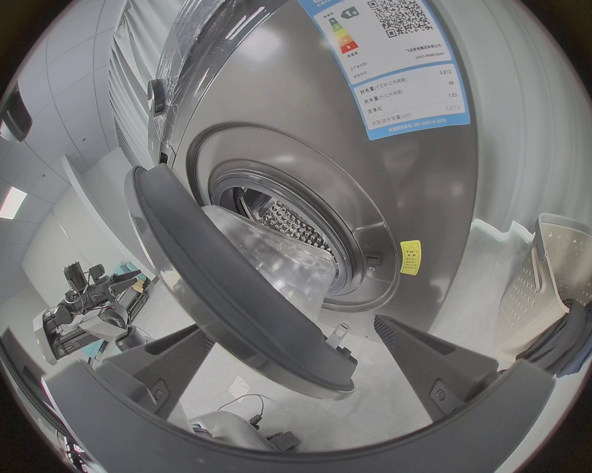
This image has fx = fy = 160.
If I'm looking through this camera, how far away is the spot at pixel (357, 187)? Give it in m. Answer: around 0.123 m
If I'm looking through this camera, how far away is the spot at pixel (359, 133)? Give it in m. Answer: around 0.091 m
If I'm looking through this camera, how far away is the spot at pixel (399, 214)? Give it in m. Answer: around 0.117 m
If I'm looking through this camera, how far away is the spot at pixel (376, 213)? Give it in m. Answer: around 0.131 m
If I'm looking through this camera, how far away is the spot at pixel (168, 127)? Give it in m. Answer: around 0.181 m
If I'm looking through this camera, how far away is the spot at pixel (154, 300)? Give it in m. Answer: around 1.533 m
